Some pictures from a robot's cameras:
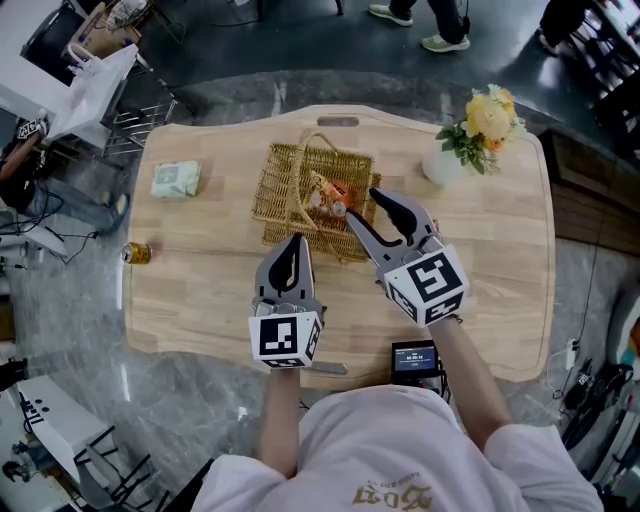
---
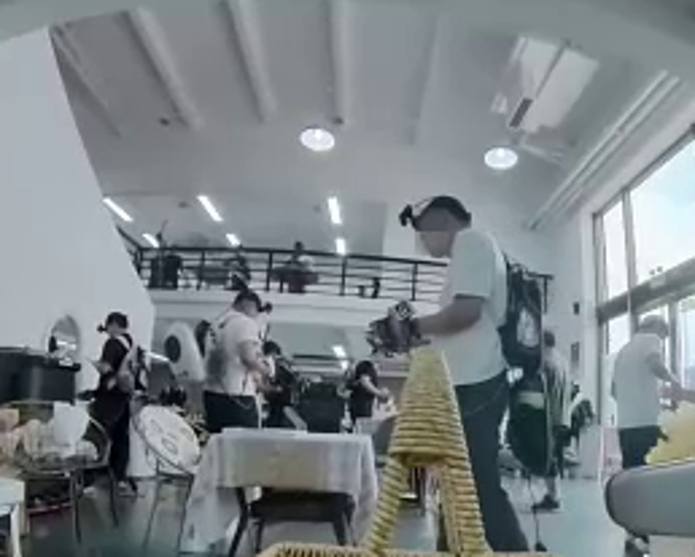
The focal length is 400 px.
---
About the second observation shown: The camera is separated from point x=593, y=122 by seventeen feet.
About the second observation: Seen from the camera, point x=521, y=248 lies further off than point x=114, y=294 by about eight feet.
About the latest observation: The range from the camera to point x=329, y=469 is five feet.
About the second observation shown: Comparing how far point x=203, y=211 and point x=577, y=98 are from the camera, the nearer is point x=577, y=98.
